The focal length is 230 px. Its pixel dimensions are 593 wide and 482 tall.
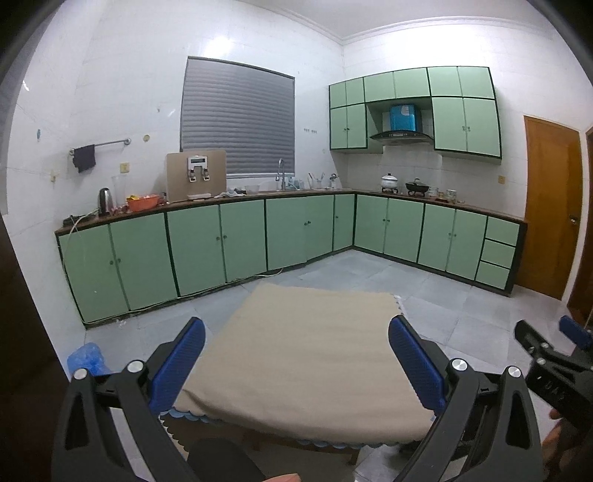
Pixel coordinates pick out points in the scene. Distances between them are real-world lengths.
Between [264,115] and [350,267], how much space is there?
79.12 inches

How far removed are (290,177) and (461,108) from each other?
7.408 feet

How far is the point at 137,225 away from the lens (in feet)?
4.28

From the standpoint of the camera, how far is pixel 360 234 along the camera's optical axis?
2901 millimetres

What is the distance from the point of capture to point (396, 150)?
8.899 ft

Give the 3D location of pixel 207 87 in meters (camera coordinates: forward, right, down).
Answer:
(1.750, -0.925, -1.700)

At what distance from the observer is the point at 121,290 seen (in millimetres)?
1300

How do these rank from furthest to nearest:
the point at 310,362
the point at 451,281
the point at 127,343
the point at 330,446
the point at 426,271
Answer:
the point at 426,271 > the point at 451,281 > the point at 127,343 > the point at 310,362 > the point at 330,446

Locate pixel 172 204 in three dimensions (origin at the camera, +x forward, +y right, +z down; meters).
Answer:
(1.551, -0.966, -0.377)

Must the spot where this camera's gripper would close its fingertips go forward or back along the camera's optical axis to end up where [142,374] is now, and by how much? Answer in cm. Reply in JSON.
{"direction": "back", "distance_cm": 6.5}

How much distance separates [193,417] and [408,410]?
457 mm

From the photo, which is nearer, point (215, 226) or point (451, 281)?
point (215, 226)

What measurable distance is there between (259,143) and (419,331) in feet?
7.91

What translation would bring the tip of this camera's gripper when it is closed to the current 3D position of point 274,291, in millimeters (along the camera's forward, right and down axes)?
(747, -87, 116)

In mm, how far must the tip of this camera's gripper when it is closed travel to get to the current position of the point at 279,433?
387

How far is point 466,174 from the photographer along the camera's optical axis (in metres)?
2.07

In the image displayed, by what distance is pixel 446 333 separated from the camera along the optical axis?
125.7 cm

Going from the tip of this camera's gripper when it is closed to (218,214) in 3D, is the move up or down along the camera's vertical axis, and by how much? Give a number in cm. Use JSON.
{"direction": "up", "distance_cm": 33.7}

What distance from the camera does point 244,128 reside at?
7.144 ft

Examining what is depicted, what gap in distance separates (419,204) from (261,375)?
7.807 ft

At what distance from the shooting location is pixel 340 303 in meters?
0.79

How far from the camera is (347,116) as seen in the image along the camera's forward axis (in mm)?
2689

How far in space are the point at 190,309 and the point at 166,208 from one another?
31.30 inches

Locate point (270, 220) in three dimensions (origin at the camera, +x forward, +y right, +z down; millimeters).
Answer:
(2072, -243, -299)

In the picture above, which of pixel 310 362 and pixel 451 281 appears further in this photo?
pixel 451 281

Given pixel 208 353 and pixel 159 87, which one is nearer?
pixel 208 353

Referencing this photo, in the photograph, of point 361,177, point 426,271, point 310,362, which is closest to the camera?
point 310,362
